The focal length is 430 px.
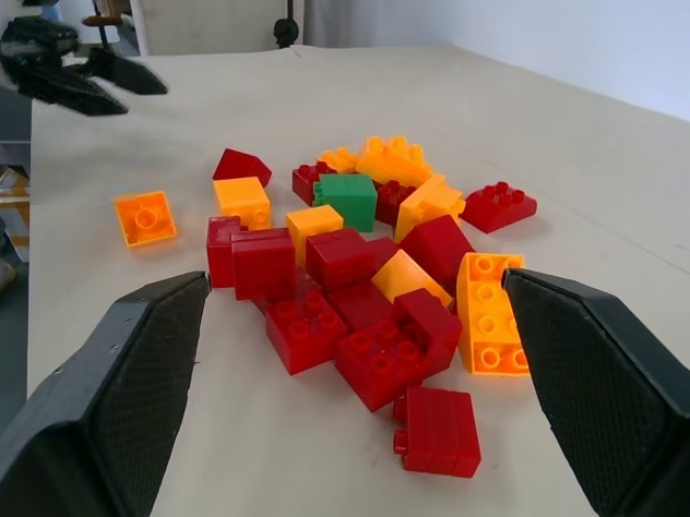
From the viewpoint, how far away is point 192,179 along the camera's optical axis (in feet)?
1.16

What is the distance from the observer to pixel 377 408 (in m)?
0.20

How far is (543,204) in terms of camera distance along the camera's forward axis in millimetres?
371

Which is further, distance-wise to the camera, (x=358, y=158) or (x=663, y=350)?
(x=358, y=158)

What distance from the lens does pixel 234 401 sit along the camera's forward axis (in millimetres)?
195

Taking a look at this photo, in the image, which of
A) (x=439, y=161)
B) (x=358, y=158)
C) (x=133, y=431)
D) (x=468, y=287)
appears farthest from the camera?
(x=439, y=161)

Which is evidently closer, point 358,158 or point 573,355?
point 573,355

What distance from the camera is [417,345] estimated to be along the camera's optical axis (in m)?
0.21

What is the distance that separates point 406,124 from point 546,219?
0.708 ft

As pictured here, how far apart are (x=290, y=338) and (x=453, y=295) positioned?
0.335 ft

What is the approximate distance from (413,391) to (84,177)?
0.31 metres

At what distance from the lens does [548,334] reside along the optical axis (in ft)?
0.27

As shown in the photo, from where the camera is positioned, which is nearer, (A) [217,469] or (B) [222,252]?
(A) [217,469]

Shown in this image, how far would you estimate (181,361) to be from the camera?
0.08 meters

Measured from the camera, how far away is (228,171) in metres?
0.33

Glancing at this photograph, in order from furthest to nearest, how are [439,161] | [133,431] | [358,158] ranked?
1. [439,161]
2. [358,158]
3. [133,431]

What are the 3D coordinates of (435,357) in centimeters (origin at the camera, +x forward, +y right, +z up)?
(20.3, 4.2, -4.6)

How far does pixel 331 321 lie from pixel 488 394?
8.4 centimetres

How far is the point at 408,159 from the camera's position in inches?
13.21

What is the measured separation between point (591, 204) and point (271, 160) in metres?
0.29

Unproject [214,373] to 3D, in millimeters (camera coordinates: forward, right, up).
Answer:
(207, -63, -55)

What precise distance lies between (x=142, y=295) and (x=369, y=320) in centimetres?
15.4

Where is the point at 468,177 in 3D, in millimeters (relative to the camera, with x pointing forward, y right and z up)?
(402, 115, 76)
